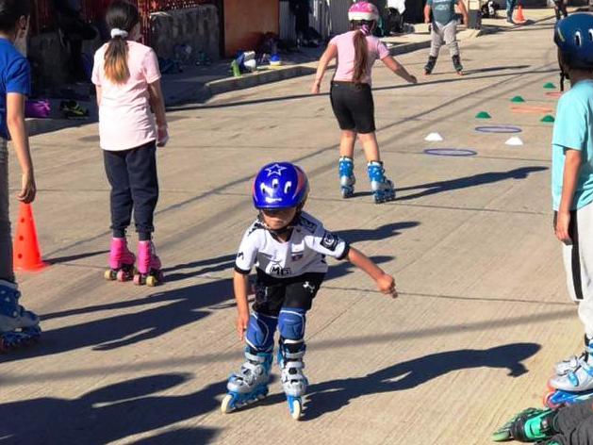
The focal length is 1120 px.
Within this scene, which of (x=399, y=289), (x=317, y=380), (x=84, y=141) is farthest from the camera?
(x=84, y=141)

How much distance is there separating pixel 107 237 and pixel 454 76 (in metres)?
13.0

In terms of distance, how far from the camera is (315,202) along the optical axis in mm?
9798

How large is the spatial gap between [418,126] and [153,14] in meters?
9.24

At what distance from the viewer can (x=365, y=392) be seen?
542 cm

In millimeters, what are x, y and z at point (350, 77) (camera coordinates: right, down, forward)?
(464, -1250, 9666)

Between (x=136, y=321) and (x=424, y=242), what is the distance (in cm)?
261

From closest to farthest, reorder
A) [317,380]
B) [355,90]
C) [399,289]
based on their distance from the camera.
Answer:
[317,380]
[399,289]
[355,90]

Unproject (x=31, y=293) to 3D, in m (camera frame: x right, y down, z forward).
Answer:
(-1.72, 0.46, 7.26)

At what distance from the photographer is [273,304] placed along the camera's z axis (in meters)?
5.14

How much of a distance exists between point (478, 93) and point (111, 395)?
43.4ft

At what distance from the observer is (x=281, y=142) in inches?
524

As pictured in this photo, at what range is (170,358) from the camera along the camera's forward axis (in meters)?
5.94

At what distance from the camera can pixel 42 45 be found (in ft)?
59.8

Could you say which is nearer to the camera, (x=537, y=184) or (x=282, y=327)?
(x=282, y=327)

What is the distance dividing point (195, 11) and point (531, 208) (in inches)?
589

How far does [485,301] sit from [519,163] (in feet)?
16.1

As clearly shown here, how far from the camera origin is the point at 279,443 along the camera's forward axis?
483 cm

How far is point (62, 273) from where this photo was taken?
7732 mm

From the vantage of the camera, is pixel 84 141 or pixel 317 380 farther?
pixel 84 141

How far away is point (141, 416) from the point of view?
5165 millimetres

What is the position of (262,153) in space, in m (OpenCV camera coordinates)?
(-0.38, -0.78, 12.57)

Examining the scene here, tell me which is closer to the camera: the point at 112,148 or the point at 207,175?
the point at 112,148
